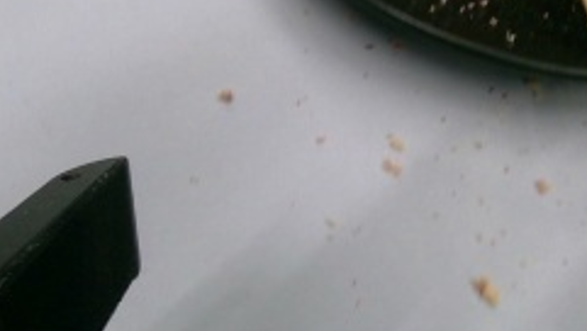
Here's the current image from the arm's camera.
Q: Compare the depth of pixel [137, 6] and pixel [28, 203]; which is closer to the camera? Answer in a sentence.
A: For pixel [137, 6] versus pixel [28, 203], closer to the camera is pixel [28, 203].
Q: Compare the depth of pixel [549, 166] and pixel [293, 20]; which is closer to the camera? Answer in a sentence.
A: For pixel [549, 166] versus pixel [293, 20], closer to the camera is pixel [549, 166].
Q: Guess how far pixel [188, 118] is from the lens. Answer in a sentence.
A: In camera coordinates, pixel [188, 118] has a depth of 15.9 centimeters.
Q: What is the distance between the camera and pixel [549, 20]? Answer in a sentence.
A: The range from the camera to pixel [549, 20] is 16.1 centimeters.
Q: Tell me the distance between pixel [476, 86] and pixel [549, 20]. Tell me briefly.
A: Straight-line distance, pixel [476, 86] to pixel [549, 20]: 3.0 centimeters.
Q: Depth reading at pixel [476, 86]? Answer in a sentence.
A: Judging by eye, pixel [476, 86] is 16.6 centimeters from the camera.
Q: What distance is there between pixel [549, 166] and pixel [137, 6]? Answer in a sentence.
A: The segment joining pixel [549, 166] and pixel [137, 6] has a length of 14.2 centimeters.
